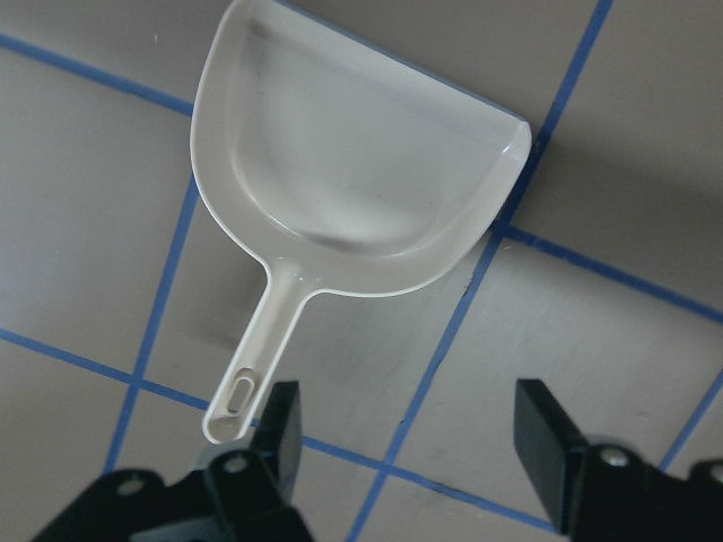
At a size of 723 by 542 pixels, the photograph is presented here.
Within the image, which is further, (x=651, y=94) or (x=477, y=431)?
(x=477, y=431)

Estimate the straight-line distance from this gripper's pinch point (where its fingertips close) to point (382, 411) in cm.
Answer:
32.0

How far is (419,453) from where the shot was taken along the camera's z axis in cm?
47.9

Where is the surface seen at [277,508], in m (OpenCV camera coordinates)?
(-0.015, 0.037, 0.082)

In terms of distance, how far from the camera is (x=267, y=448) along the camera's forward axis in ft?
0.368

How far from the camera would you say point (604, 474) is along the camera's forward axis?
0.323 ft

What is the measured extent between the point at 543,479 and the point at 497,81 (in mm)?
331

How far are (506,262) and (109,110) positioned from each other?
330mm

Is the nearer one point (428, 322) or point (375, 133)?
point (375, 133)

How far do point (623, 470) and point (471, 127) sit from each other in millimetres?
331

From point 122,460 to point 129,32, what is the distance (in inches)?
14.44

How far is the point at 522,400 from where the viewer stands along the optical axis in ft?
0.460

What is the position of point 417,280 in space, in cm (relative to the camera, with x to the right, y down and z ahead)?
(3.5, 0.8, 40.0)

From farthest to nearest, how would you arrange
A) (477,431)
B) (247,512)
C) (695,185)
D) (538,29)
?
(477,431), (695,185), (538,29), (247,512)

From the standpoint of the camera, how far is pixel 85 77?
392 millimetres

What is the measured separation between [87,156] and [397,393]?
317 mm

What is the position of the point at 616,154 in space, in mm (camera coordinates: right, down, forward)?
(188, -89, 404)

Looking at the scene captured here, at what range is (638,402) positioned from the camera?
46.2 cm

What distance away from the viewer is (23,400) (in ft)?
1.537

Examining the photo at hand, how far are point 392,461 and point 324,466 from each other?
2.46 inches

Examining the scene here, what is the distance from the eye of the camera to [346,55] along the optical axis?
0.383 m

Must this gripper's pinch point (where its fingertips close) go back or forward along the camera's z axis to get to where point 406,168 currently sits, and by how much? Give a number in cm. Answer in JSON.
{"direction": "forward", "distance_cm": 24.6}

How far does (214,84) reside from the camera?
1.243 feet

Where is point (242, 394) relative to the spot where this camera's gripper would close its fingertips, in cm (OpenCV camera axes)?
(-10.4, 5.1, 22.0)

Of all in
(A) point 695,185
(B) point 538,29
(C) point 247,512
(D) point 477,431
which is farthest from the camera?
(D) point 477,431

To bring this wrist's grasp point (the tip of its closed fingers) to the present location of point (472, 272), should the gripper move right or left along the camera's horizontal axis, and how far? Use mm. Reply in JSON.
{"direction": "right", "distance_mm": 72}
